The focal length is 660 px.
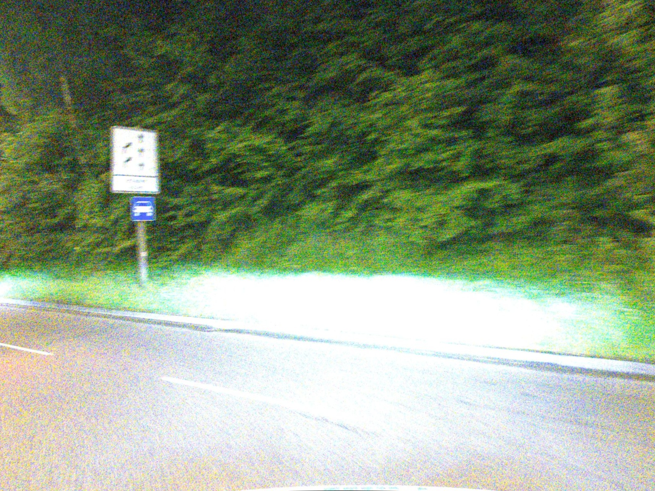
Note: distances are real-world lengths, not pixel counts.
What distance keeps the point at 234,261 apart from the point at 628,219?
31.7 ft

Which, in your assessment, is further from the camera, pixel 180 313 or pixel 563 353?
pixel 180 313

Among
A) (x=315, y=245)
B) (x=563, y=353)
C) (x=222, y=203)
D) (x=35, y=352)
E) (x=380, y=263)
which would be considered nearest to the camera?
(x=563, y=353)

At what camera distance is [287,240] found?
16.7 meters

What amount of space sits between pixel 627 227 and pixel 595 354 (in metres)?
4.01

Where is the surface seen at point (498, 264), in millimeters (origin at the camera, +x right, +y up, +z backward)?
(3240, -337, -12477)

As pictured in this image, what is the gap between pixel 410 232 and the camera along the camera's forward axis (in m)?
14.8

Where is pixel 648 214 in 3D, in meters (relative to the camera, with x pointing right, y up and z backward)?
(4.82, 0.44, -9.84)

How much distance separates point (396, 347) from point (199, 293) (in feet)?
18.8

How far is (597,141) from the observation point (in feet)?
34.9

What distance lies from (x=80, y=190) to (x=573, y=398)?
871 inches

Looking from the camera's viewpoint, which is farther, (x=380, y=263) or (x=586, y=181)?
(x=380, y=263)

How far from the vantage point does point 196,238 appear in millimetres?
19329

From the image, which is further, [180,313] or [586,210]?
[180,313]

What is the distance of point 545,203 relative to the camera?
13747 mm

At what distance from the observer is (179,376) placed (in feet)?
26.9

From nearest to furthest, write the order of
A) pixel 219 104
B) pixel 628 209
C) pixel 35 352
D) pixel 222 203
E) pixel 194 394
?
pixel 194 394 < pixel 35 352 < pixel 628 209 < pixel 222 203 < pixel 219 104

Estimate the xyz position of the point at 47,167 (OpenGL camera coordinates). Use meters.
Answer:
(-10.50, 2.79, -25.00)

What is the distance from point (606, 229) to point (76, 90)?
65.6ft

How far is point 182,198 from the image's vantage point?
62.5ft

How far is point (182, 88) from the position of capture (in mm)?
19150

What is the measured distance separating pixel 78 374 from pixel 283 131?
1022 cm

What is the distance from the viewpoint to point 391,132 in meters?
13.3
